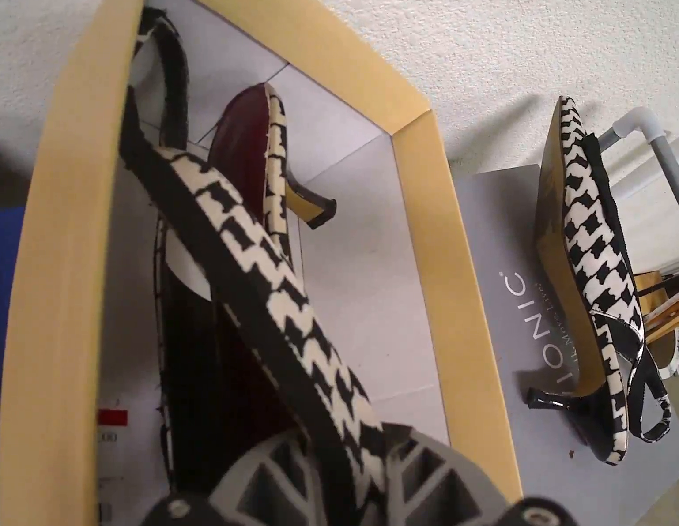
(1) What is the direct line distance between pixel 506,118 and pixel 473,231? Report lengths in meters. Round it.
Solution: Roughly 0.14 metres.
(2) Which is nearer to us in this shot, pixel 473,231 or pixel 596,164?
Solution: Pixel 596,164 is closer.
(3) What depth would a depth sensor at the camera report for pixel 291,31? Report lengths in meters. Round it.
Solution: Pixel 291,31 sits about 0.17 metres away.
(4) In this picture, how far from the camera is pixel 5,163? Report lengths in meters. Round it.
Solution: I'd say 0.28 metres.
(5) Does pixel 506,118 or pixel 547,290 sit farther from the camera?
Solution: Pixel 506,118, by depth.
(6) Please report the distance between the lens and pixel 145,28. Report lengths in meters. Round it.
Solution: The camera is 0.14 metres from pixel 145,28.
